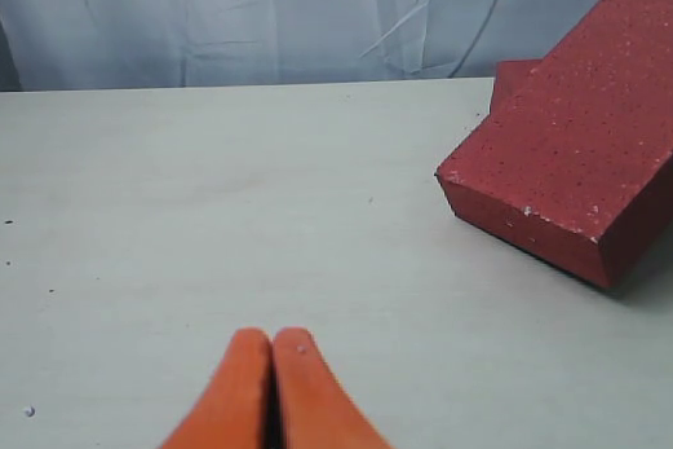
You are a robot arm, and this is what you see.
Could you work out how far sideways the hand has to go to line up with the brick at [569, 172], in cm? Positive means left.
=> -18.1
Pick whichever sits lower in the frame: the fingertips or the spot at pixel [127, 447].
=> the spot at pixel [127, 447]
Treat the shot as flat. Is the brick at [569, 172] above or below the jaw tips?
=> above
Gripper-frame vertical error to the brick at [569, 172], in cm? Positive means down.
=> 4.2
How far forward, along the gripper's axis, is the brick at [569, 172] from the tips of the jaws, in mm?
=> 266
